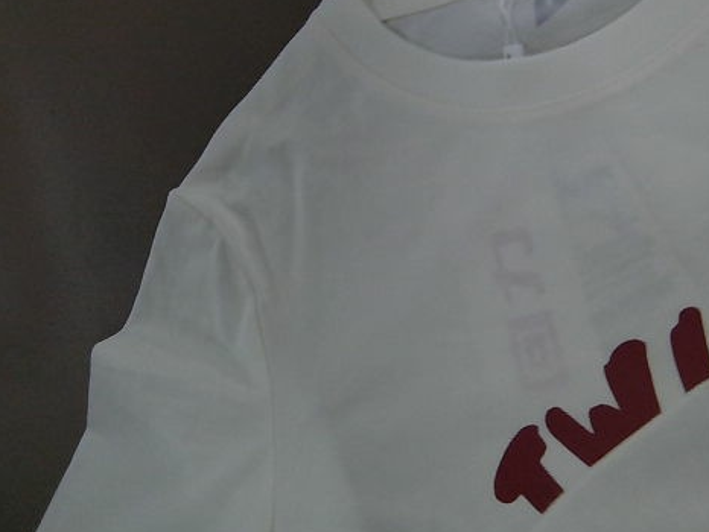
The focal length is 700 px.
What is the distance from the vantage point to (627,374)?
263 mm

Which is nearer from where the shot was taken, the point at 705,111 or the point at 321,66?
the point at 705,111

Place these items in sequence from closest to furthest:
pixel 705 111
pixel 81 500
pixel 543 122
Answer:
pixel 705 111
pixel 543 122
pixel 81 500

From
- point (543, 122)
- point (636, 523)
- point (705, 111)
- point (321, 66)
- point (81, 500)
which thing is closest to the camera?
point (636, 523)

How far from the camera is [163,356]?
1.140 feet

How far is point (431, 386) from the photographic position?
293 millimetres

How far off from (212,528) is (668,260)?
231 mm

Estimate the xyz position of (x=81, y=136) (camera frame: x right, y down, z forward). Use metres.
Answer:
(-0.145, -0.069, 0.385)

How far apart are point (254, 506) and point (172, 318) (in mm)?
99

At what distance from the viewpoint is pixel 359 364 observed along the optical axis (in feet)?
1.005

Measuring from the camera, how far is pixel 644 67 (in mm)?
273

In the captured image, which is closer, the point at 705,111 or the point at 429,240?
the point at 705,111

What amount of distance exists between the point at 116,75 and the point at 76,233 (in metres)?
0.086

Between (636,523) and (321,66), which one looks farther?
(321,66)

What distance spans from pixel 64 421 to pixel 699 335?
1.001ft

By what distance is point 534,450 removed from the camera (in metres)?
0.273

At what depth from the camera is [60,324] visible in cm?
37.7

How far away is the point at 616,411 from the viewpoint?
0.263 meters

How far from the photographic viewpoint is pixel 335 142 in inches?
12.74

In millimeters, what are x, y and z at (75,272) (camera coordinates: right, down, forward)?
(-146, 4, 376)

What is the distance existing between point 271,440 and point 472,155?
15.4 centimetres

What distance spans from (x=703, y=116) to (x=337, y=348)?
17.6cm

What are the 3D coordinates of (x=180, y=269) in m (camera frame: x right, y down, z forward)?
(-0.085, 0.002, 0.349)
